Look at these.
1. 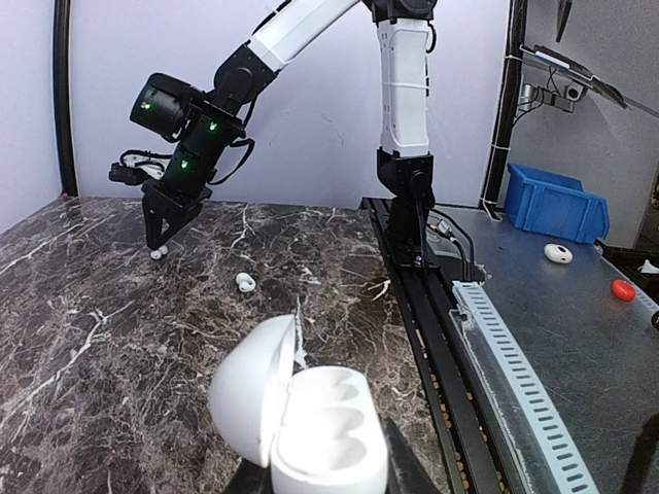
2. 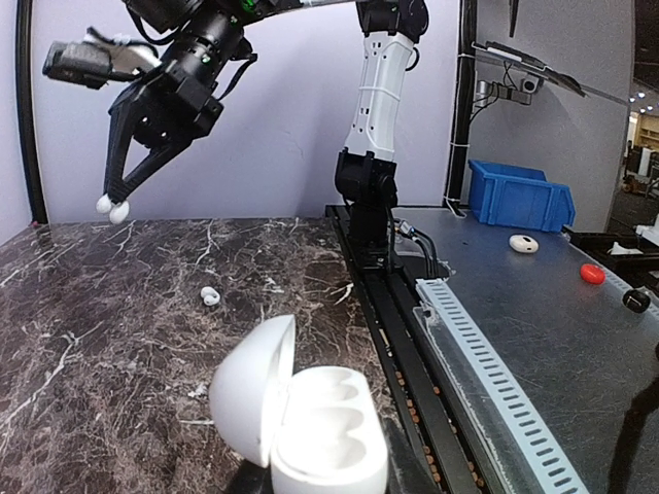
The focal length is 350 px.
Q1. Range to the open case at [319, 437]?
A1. 6.4 centimetres

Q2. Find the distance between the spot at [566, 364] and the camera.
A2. 30.3 centimetres

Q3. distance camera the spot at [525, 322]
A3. 37.9 centimetres

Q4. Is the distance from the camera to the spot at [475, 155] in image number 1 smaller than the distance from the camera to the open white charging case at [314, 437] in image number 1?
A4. nope

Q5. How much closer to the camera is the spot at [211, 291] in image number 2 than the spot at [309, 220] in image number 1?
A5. 20.5 centimetres

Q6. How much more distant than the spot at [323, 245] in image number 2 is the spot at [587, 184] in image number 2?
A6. 42.5 centimetres

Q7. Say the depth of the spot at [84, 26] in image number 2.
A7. 55.0 centimetres

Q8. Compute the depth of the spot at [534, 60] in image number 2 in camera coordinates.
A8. 53.5 centimetres

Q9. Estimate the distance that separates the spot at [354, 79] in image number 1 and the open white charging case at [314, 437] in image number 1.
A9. 69.6 centimetres

